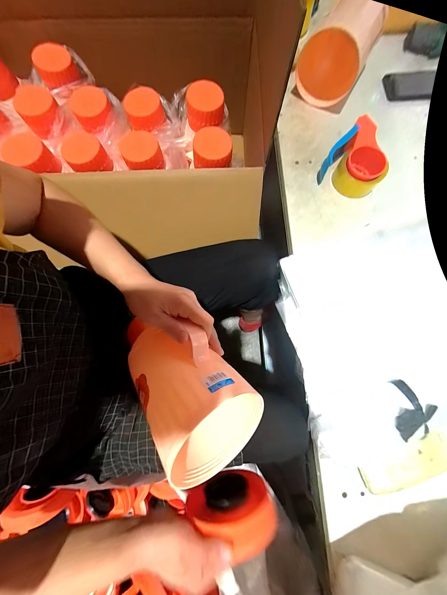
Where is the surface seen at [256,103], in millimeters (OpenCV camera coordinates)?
(114, -673, 722)

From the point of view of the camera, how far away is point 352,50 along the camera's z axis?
0.48m

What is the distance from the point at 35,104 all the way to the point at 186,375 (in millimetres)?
864

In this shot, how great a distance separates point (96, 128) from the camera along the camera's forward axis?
1.770 ft

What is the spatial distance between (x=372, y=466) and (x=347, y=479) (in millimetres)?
51

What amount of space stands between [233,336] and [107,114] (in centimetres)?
90.9

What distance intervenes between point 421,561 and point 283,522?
25.6 cm

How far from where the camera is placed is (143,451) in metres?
0.36

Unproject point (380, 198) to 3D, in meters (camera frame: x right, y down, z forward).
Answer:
(0.364, -0.230, 0.484)

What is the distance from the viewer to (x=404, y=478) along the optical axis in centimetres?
34.6

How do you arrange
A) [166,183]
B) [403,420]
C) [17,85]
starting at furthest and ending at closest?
[17,85], [166,183], [403,420]

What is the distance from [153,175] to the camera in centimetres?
44.9

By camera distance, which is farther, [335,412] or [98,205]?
[98,205]

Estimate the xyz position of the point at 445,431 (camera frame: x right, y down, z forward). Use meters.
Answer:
(0.386, 0.232, 0.362)

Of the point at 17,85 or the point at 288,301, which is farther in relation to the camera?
the point at 17,85

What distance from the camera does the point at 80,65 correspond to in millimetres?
605

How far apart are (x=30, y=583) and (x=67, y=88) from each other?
3.214 ft

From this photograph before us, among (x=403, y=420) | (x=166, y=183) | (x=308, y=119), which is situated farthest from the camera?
(x=308, y=119)

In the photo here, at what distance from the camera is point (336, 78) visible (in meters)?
0.53

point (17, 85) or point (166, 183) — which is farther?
point (17, 85)

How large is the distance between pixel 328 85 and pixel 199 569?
970 millimetres

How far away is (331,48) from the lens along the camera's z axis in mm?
466

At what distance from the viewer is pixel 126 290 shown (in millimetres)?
294
